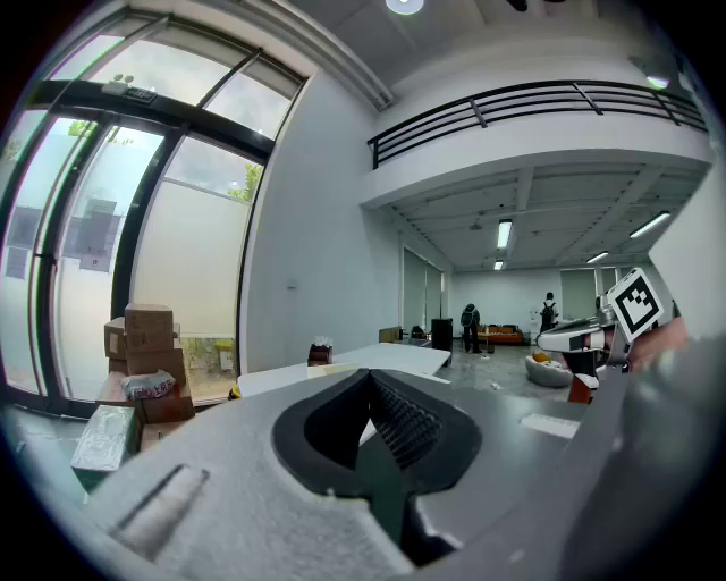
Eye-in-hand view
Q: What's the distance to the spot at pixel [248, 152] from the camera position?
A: About 1.227 metres.
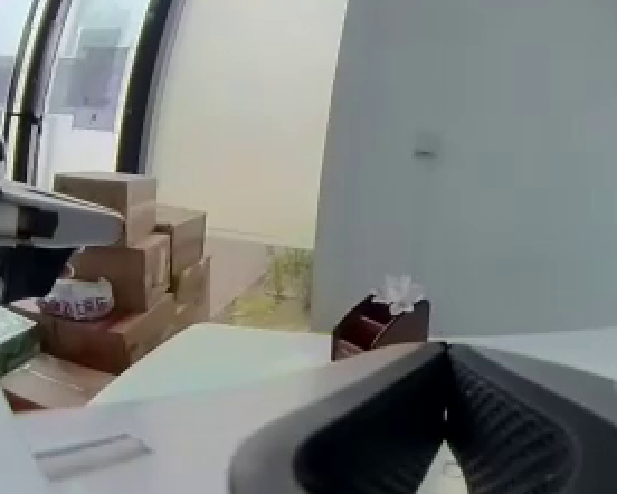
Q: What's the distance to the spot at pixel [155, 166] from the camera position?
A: About 1.700 metres.
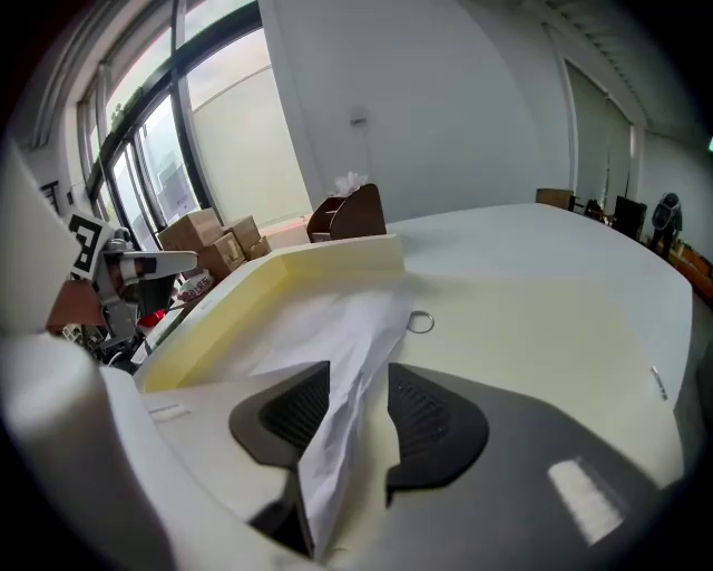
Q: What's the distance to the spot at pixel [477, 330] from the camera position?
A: About 0.130 metres.
